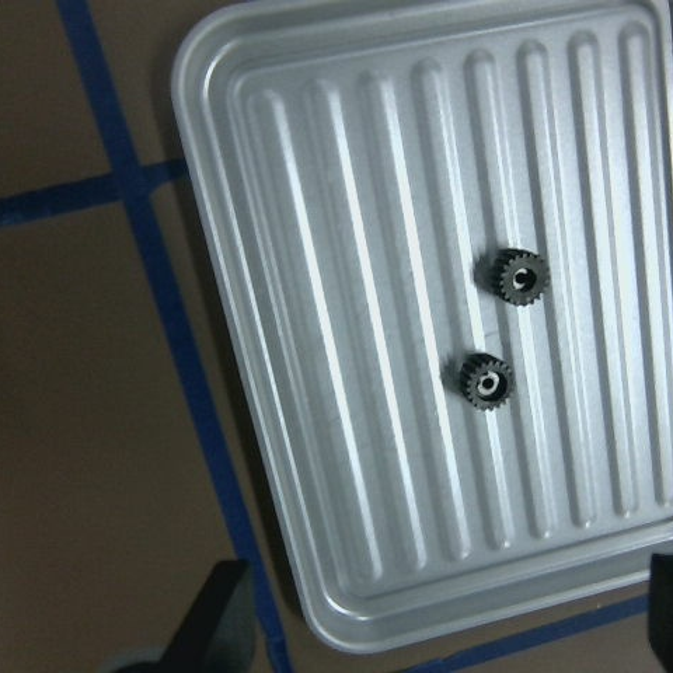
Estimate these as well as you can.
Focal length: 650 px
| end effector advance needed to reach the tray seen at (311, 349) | 4.2 inches |
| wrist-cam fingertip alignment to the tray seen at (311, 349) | 1.8 inches to the left, then 1.6 inches up |
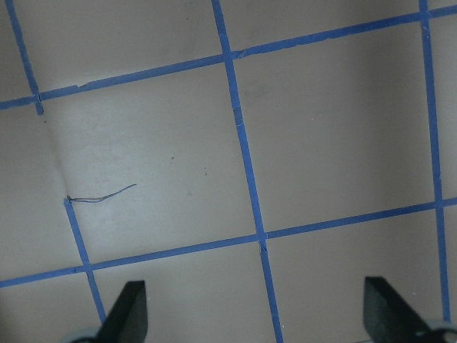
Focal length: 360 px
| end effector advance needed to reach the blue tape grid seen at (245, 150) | 12.1 inches |
